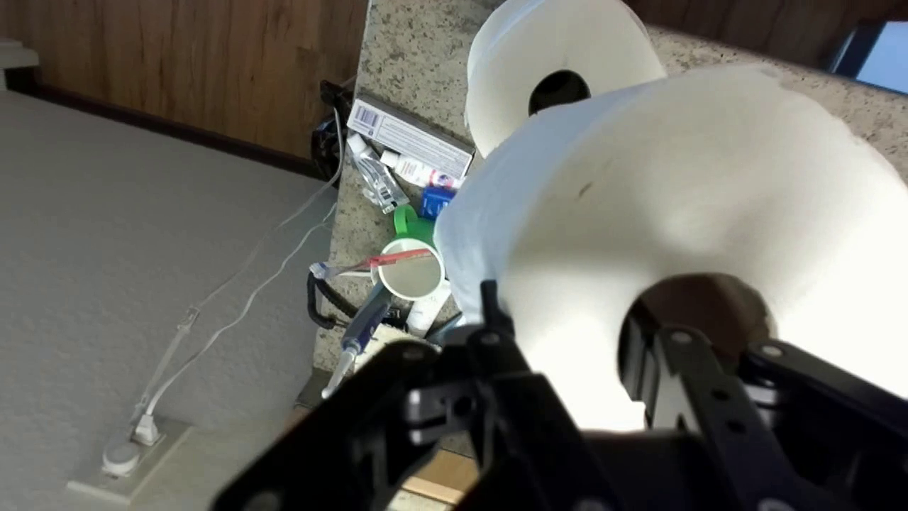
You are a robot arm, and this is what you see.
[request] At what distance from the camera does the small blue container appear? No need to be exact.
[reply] 61 centimeters.
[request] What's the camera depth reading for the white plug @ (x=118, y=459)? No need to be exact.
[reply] 57 centimeters.
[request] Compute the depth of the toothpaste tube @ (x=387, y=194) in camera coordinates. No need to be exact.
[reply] 63 centimeters.
